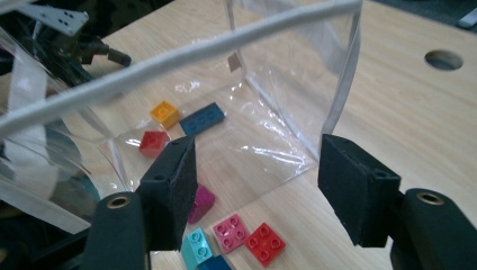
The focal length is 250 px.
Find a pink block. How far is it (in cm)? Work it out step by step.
Pixel: (231, 232)
Edges: (217, 240), (244, 227)
Span in the image = √((244 - 217)² + (240 - 227)²) = 30 px
Physical span ≈ 3.3 cm
Depth = focal length × physical span / span in the image = 250 × 3.3 / 30 = 27.5 cm
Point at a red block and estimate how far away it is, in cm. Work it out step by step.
Pixel: (264, 242)
Edges: (253, 232), (276, 255)
Span in the image = √((276 - 253)² + (255 - 232)²) = 33 px
Physical span ≈ 3.1 cm
Depth = focal length × physical span / span in the image = 250 × 3.1 / 33 = 23.5 cm
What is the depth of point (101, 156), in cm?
36.1
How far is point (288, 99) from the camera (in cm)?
37.4
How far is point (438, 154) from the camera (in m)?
0.292
